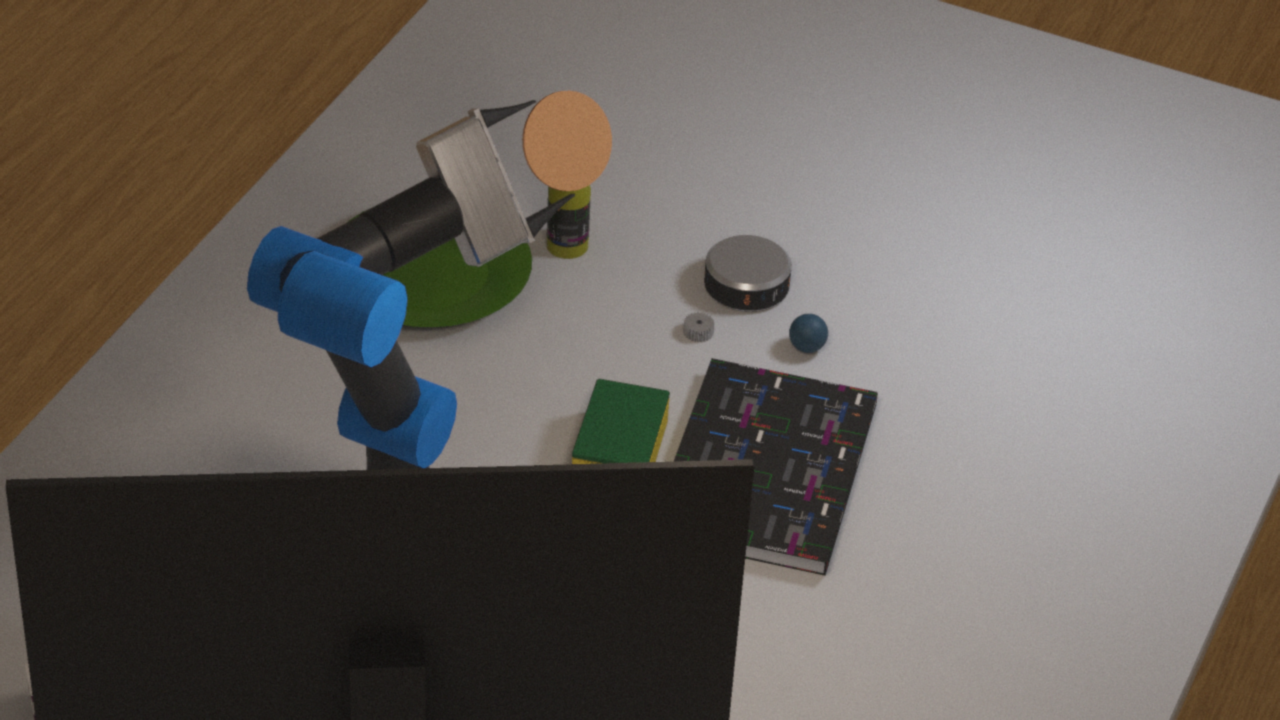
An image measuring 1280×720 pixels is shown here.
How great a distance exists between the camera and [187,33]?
15.771ft

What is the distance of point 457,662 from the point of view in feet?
7.253

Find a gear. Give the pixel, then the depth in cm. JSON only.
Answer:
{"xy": [698, 327], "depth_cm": 288.3}

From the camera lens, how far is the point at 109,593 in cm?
213.1

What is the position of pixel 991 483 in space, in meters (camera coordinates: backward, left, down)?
(-2.756, -0.325, 0.114)

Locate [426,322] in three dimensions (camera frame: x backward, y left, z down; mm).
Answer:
(-2867, 205, -36)

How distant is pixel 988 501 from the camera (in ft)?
8.983

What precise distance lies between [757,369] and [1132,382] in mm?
365

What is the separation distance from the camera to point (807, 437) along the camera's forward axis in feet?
9.077

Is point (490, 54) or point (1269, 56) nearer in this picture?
point (490, 54)

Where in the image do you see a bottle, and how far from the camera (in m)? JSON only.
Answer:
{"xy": [569, 224], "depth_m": 2.945}

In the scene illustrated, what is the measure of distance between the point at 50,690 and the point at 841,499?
811 mm

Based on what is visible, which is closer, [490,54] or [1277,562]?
[490,54]

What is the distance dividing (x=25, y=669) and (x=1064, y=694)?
887 millimetres

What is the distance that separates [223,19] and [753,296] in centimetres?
214.5

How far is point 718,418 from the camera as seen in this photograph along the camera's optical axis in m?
2.781

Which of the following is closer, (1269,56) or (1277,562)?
(1277,562)

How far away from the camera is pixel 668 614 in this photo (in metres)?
2.197

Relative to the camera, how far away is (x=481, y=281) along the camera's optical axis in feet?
9.629
